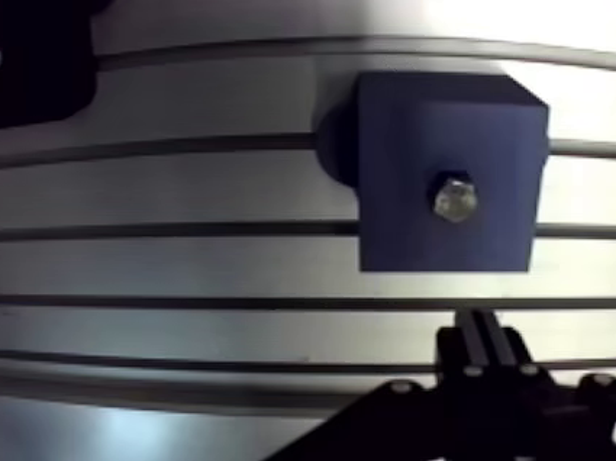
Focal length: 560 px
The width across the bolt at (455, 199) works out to 1.6 cm.
